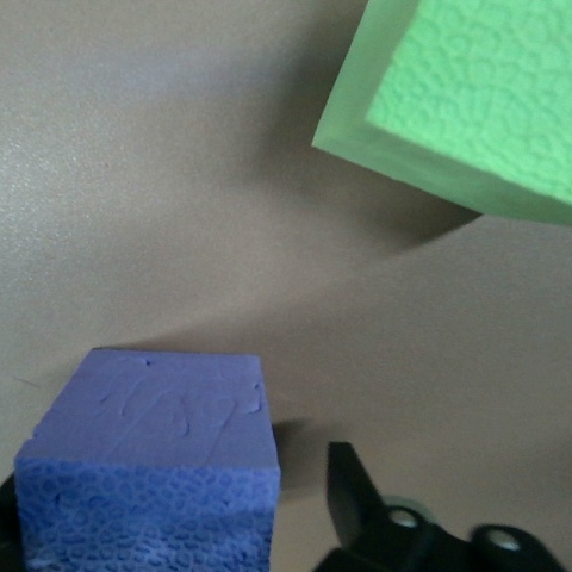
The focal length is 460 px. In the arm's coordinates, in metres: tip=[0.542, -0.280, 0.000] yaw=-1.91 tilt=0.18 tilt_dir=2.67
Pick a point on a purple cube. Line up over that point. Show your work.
Purple cube: pixel (155, 465)
Going straight down, the gripper lands at: (199, 454)
Offset right in the picture ≈ -0.003 m
Offset up in the picture ≈ 0.040 m (measured in the arm's xy plane; from this camera angle, the point appears below the landing spot)
Picture right, in the arm's axes = (cos(yaw), sin(yaw)) = (cos(-1.91), sin(-1.91)) = (-0.333, -0.943)
Picture up, in the arm's axes = (-sin(yaw), cos(yaw)) = (0.943, -0.333)
Move = offset right × picture right + offset up × picture up = -0.003 × (-0.333, -0.943) + 0.040 × (0.943, -0.333) = (0.039, -0.010) m
New position = tip + move = (0.542, -0.280) + (0.039, -0.010) = (0.581, -0.290) m
Length of the move = √(0.039² + (-0.010)²) = 0.040 m
Lined up already (within 0.02 m)? 0.040 ≥ 0.02, so no
